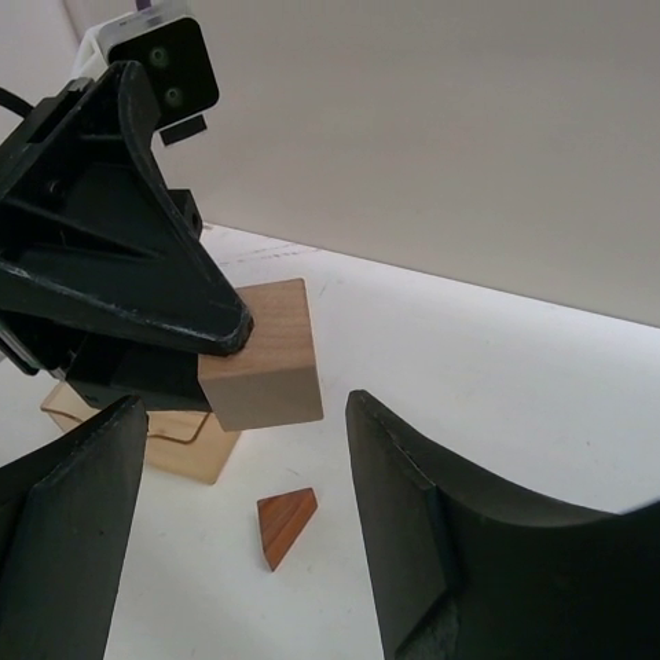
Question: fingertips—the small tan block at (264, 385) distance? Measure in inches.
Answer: 0.5

